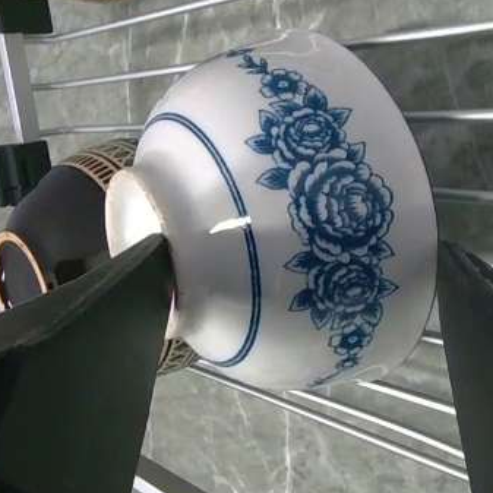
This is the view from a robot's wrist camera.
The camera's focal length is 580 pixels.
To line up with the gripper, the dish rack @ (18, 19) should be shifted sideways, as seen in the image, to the right.
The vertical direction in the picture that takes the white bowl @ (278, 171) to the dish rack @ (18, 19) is up.
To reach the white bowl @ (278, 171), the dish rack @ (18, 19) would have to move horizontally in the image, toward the right.
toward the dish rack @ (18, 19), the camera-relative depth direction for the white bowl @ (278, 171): farther
